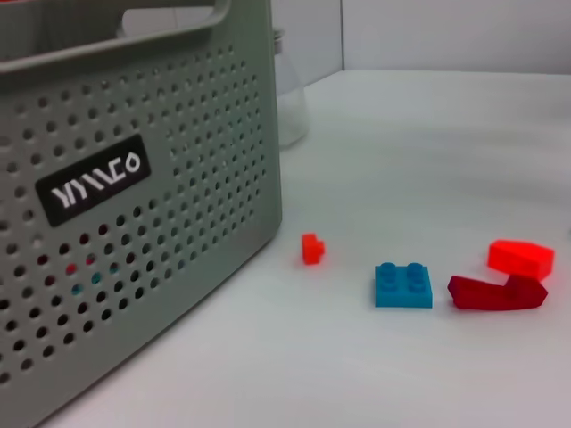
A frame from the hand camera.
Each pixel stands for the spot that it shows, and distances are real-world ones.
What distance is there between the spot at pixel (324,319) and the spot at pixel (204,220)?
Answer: 8.8cm
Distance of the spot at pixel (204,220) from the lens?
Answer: 30.6cm
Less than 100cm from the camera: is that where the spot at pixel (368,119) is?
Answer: yes
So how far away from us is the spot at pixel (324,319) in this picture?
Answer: 30.7cm
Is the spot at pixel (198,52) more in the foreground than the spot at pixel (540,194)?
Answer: yes
